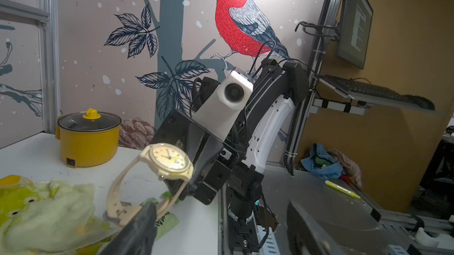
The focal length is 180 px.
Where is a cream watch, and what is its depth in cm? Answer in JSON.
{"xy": [165, 157], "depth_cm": 13.1}
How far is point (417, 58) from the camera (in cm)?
77.8
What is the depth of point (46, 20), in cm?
65.8
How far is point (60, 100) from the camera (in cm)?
75.7
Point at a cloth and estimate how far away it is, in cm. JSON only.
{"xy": [331, 171], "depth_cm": 75.0}
